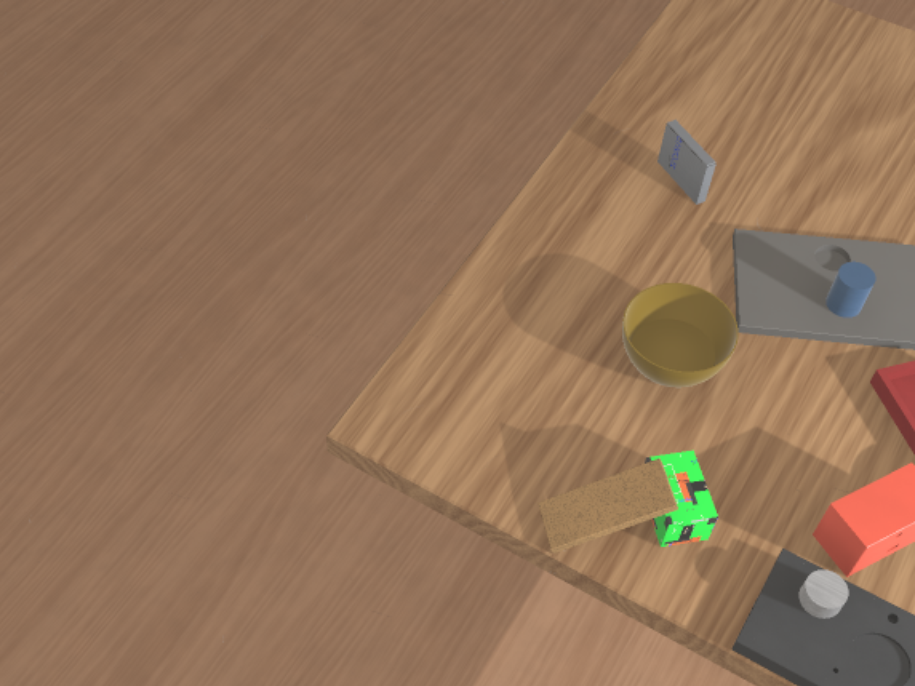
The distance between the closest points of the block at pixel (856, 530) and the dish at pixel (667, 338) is 14.8 centimeters.
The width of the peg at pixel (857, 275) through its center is 3.1 centimeters.
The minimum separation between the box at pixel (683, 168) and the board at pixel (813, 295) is 4.7 centimeters.
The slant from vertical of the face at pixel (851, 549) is 0°.
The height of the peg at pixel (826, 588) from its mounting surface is 1.7 centimeters.
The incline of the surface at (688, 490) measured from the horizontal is 0°.
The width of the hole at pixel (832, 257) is 3.2 centimeters.
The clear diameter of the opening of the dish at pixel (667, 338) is 9.3 centimeters.
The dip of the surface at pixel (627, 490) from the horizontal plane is 24°.
